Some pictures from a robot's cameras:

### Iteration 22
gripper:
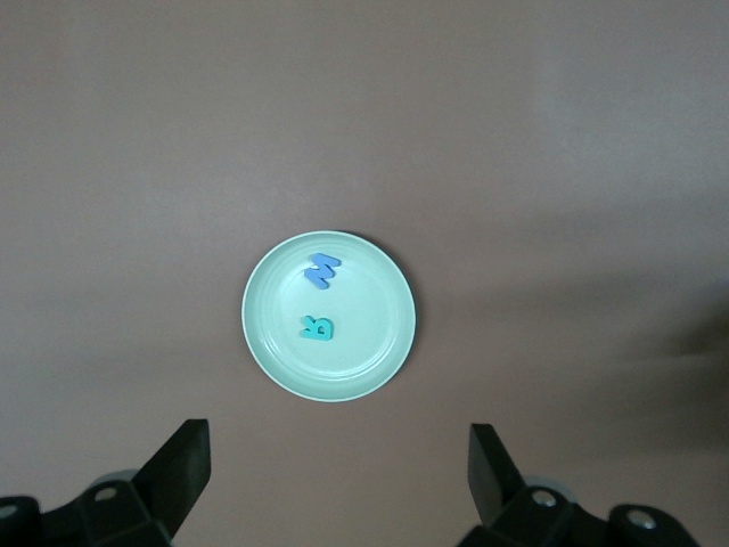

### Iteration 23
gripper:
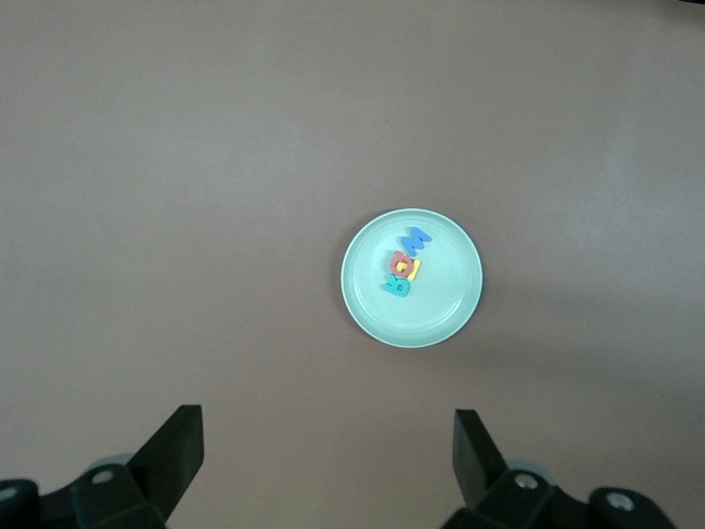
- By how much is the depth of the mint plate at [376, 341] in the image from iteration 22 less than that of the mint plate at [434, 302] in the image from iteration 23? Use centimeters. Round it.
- 11 centimetres
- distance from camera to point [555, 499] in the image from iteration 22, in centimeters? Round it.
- 10 centimetres
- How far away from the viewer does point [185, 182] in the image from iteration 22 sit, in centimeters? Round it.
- 52 centimetres
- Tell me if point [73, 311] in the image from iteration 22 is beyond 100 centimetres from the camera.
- no
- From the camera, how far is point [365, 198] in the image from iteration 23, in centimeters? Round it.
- 62 centimetres
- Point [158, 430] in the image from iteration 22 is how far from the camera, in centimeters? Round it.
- 57 centimetres
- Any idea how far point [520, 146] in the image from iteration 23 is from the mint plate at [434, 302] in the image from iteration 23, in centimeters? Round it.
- 25 centimetres
